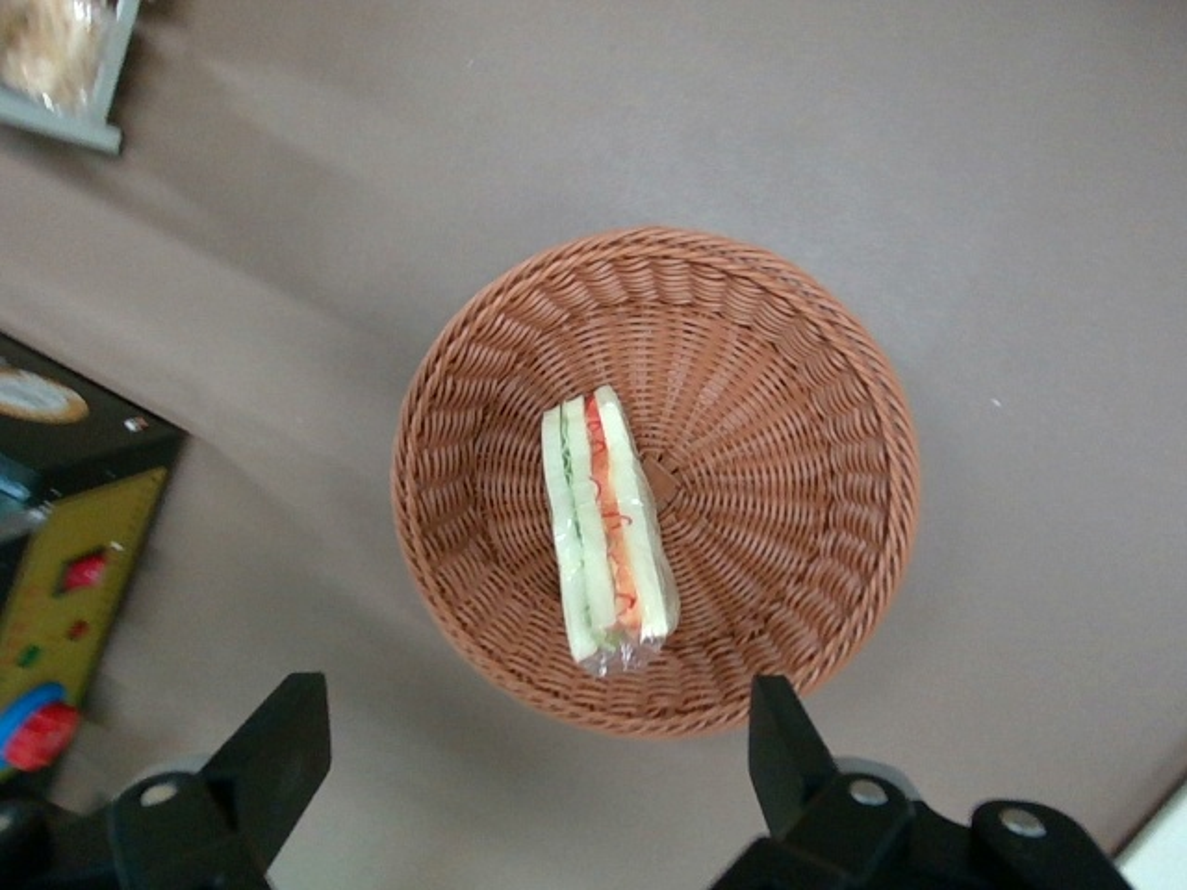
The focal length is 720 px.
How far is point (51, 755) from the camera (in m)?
0.475
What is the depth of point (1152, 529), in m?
0.431
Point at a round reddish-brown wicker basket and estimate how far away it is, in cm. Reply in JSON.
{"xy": [772, 431], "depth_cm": 42.7}
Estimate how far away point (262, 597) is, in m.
0.499
